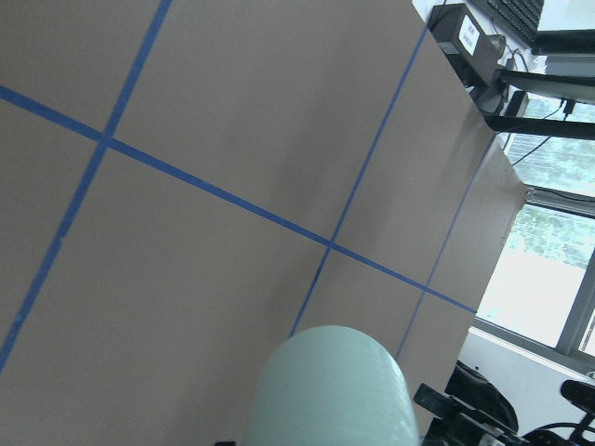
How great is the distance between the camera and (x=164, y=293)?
19.91 inches

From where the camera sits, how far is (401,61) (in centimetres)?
70.3

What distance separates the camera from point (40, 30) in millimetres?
354

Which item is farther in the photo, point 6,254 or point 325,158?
point 325,158

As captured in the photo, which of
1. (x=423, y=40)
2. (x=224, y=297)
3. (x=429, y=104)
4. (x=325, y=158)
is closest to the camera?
(x=224, y=297)

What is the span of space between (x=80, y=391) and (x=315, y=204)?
15.16 inches

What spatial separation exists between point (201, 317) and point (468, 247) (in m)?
0.79

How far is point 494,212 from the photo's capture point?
1164mm

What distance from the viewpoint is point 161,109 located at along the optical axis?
0.45 m

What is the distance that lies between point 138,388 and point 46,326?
0.486 feet

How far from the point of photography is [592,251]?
2.35 metres

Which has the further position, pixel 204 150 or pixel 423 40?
pixel 423 40

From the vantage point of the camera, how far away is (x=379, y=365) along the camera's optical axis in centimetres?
15.7

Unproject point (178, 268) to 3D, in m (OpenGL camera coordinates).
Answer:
(-0.141, -0.052, -0.510)

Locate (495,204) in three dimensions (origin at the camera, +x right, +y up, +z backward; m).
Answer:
(0.529, 0.054, -1.155)

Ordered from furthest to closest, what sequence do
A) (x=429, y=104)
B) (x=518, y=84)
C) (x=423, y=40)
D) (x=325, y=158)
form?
(x=518, y=84) → (x=429, y=104) → (x=423, y=40) → (x=325, y=158)

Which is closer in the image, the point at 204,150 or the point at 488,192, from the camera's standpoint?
the point at 204,150

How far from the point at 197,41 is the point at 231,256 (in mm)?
260

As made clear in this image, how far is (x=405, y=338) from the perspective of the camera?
3.268 ft

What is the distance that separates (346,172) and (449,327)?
0.69m

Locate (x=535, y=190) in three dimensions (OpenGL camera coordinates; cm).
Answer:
(70.6, 10.1, -127.7)

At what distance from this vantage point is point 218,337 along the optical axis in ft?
1.92

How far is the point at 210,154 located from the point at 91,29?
17.2cm
